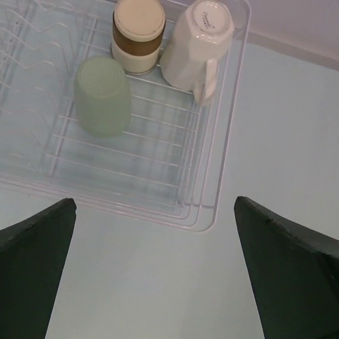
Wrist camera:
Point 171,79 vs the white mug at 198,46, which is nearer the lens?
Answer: The white mug at 198,46 is nearer.
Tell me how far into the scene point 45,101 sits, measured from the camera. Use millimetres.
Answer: 412 millimetres, roughly.
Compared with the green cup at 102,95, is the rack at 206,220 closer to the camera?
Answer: No.
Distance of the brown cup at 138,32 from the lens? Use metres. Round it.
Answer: I'd estimate 0.34 metres.
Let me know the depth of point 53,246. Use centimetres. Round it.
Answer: I'd estimate 12 centimetres.
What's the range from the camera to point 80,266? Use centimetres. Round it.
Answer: About 39 centimetres from the camera.
